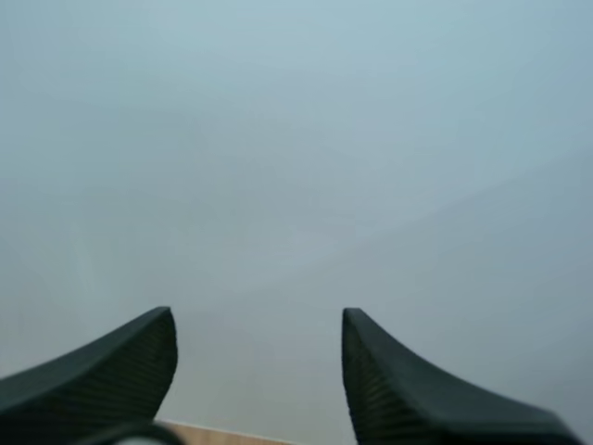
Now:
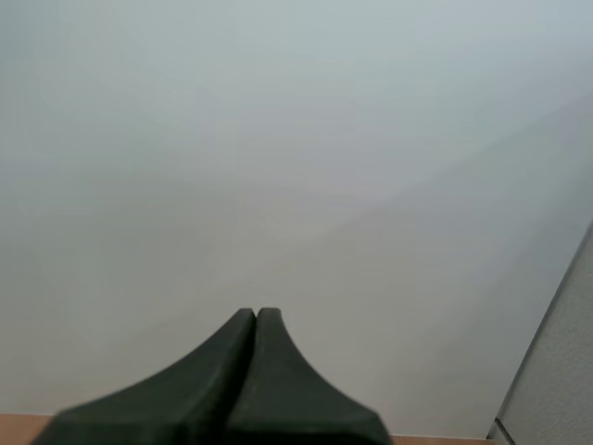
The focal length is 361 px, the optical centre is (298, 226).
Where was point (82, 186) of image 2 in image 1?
[71, 159]
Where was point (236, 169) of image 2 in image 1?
[272, 139]
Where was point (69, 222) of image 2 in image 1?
[61, 203]
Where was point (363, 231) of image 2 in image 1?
[452, 235]
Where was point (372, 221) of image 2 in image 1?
[467, 221]
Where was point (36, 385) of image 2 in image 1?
hidden
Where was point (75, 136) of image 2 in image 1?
[54, 90]
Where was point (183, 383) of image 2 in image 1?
on the gripper
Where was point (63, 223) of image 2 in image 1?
[55, 205]
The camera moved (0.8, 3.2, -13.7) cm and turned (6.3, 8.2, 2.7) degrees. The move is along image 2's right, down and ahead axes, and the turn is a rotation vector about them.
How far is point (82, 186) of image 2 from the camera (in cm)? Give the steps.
Same point in image 1: (71, 159)
Lens distortion: small
With the camera's turn undone = (71, 159) rotated by (-6.3, -8.2, -2.7) degrees = (-7, 207)
Parallax in x = -7 − 82 = -89 px
Pixels from centre = -7 − 298 = -305 px
Depth = (focal length × move right − pixels from centre × move ahead) ÷ parallax = (361 × 0.8 − (-305) × (-13.7)) ÷ (-89) = (288.8 − 4178.5) ÷ (-89) = -3889.7 ÷ (-89) = 43.7 cm
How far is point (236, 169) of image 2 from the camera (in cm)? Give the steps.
Same point in image 1: (272, 139)
Lens distortion: small
With the camera's turn undone = (272, 139) rotated by (-6.3, -8.2, -2.7) degrees = (217, 181)
Parallax in x = 217 − 236 = -19 px
Pixels from centre = 217 − 298 = -81 px
Depth = (focal length × move right − pixels from centre × move ahead) ÷ parallax = (361 × 0.8 − (-81) × (-13.7)) ÷ (-19) = (288.8 − 1109.7) ÷ (-19) = -820.9 ÷ (-19) = 43.2 cm
